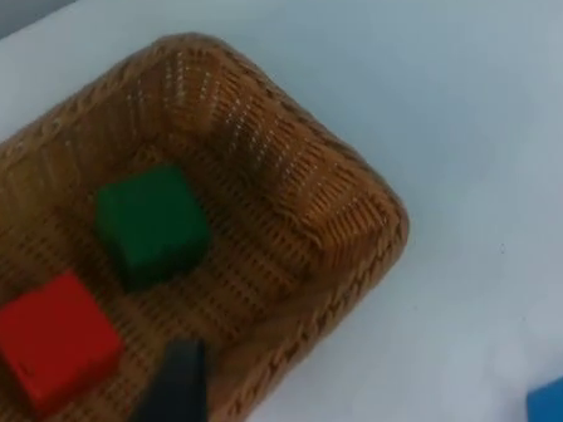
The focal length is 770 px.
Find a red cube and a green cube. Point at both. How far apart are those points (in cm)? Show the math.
Red cube: pixel (54, 339), depth ≈ 37.4 cm
Green cube: pixel (151, 224), depth ≈ 41.5 cm
Offset across the image ≈ 7.0 cm
Depth offset = 41.5 − 37.4 = 4.1 cm
Straight-line distance = √(offset across the image² + depth offset²) = √(7.0² + 4.1²) = 8.1 cm
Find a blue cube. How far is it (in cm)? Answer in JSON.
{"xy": [559, 417], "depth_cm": 42.9}
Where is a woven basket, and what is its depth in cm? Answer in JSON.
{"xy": [337, 191], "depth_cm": 46.2}
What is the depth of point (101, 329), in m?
0.380
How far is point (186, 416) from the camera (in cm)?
8.7
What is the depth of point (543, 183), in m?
0.547
